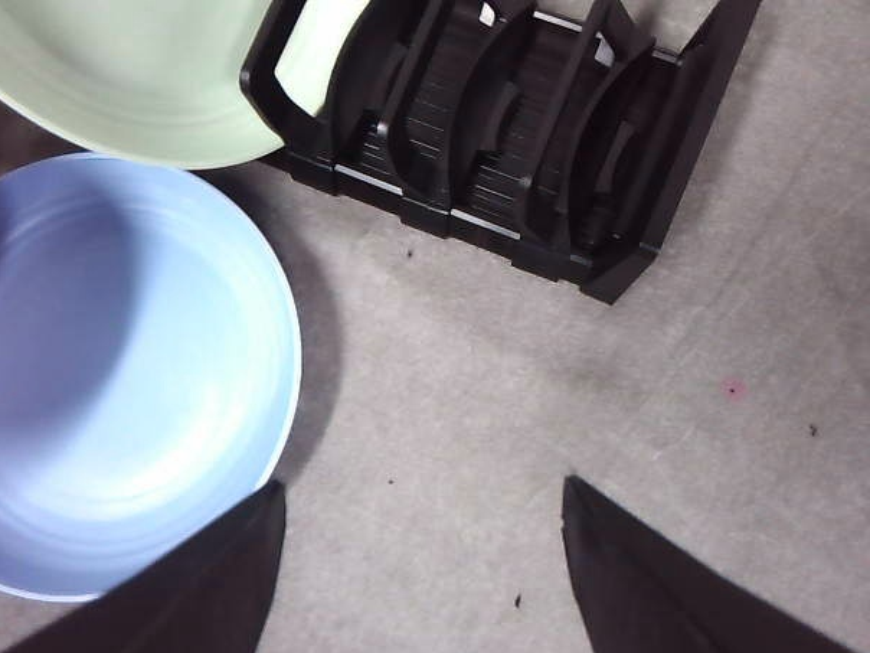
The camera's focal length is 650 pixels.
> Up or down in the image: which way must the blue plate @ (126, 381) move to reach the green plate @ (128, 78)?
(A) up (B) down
(A) up
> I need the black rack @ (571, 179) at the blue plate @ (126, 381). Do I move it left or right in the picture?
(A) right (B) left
(B) left
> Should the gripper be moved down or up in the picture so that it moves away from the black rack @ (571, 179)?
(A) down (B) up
(A) down
